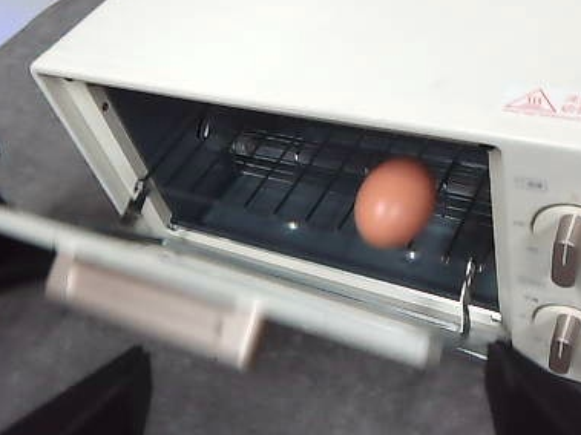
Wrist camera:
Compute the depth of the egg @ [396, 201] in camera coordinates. roughly 0.39 metres
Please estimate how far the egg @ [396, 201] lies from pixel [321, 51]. roughly 0.09 metres
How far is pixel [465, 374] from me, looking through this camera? roughly 0.44 metres
